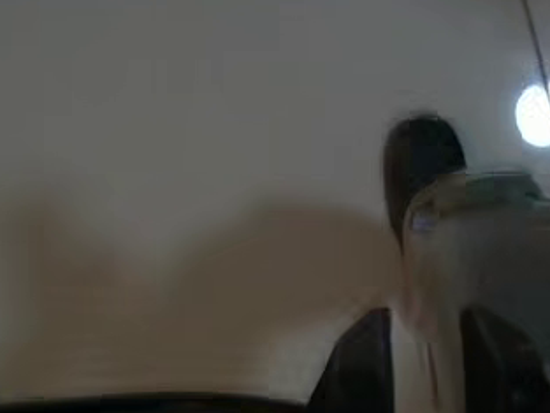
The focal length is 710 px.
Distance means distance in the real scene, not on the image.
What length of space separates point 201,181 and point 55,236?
0.423ft

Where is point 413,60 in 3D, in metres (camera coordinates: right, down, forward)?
(0.116, -0.121, 0.585)

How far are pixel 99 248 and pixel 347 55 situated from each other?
0.859 ft

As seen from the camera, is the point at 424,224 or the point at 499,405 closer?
the point at 499,405

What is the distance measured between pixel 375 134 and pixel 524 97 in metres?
0.13

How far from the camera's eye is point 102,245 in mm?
614

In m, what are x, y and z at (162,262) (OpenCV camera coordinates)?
(-0.093, 0.048, 0.611)

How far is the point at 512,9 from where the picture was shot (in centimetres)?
57.7

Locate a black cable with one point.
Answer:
(137, 410)

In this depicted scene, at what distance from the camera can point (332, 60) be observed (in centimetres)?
59.2

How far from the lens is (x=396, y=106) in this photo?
0.59m

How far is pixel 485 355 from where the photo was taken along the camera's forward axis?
0.09m

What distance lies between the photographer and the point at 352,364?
0.09 m

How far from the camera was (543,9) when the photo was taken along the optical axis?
1.885 ft

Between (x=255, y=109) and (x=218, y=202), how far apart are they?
8.4cm

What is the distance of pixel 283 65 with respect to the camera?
0.60 m
